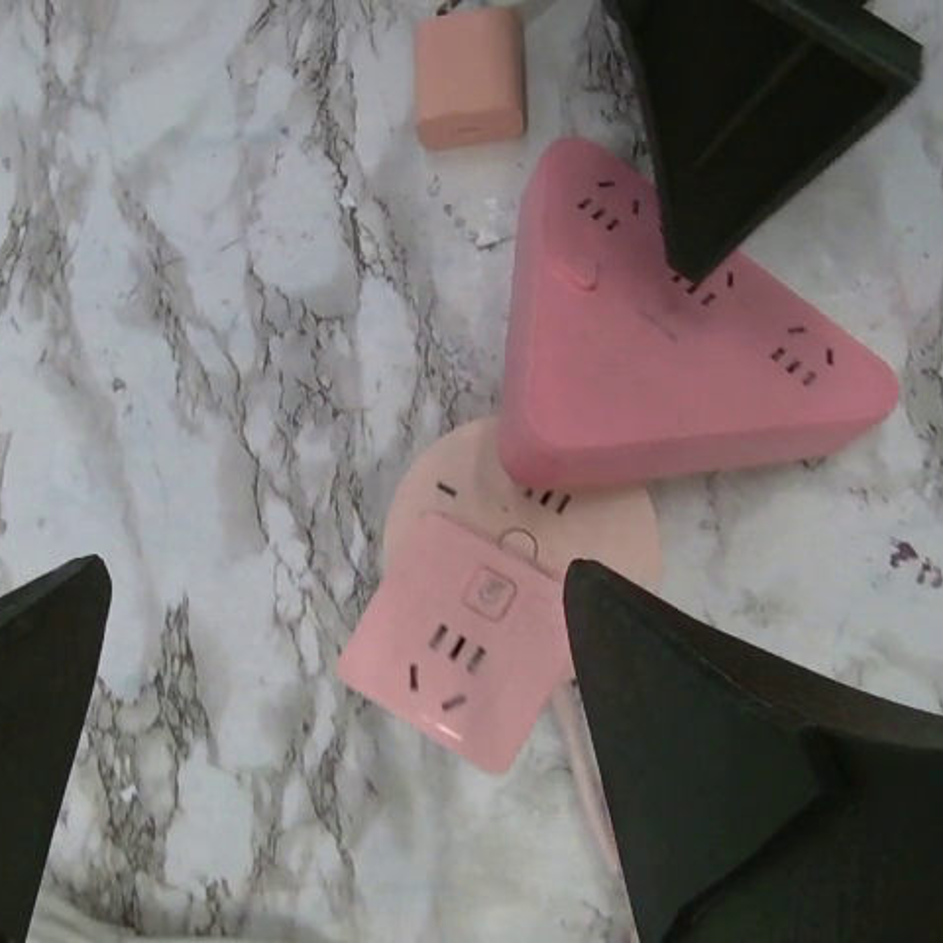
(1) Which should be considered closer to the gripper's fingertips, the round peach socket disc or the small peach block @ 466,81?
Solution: The round peach socket disc.
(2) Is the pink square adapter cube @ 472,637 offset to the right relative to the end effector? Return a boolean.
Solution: True
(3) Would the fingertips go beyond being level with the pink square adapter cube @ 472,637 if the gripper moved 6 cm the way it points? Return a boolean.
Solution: True
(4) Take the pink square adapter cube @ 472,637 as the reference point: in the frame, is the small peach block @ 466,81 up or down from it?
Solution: Up.
